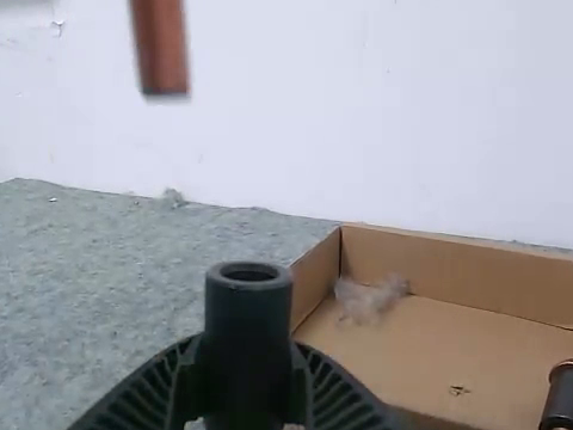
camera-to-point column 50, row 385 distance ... 26.9 centimeters
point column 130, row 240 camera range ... 47.3 centimeters
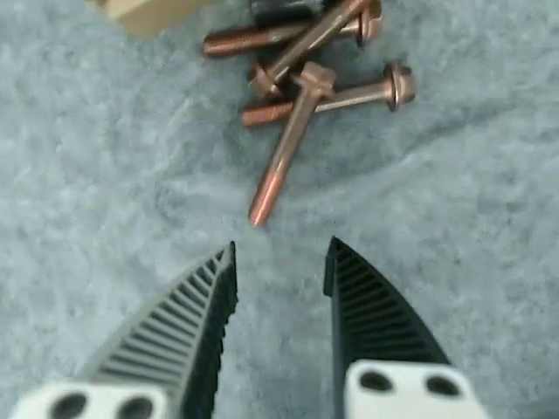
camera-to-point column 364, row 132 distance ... 18.1 centimeters
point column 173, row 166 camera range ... 18.4 centimeters
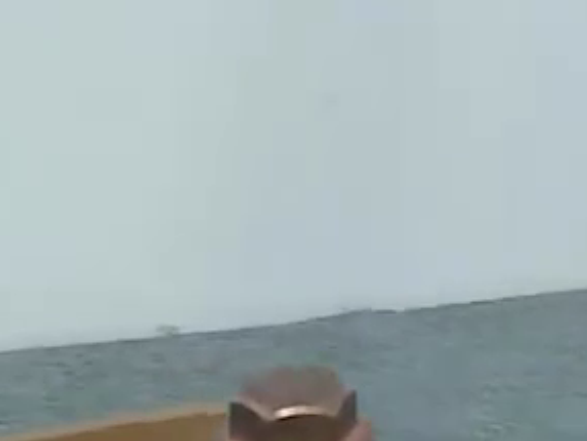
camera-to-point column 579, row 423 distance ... 46.3 centimeters
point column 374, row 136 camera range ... 51.2 centimeters
